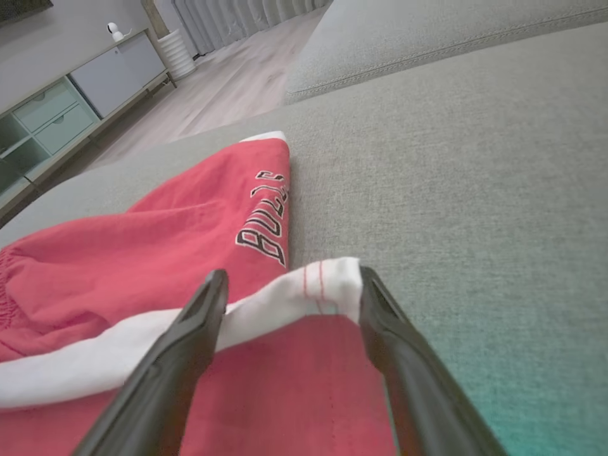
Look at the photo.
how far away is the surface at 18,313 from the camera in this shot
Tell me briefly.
17.2 centimeters.
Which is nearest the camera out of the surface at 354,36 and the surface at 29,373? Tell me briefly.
The surface at 29,373, it seems.
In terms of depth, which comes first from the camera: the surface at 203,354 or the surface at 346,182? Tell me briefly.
The surface at 203,354 is in front.
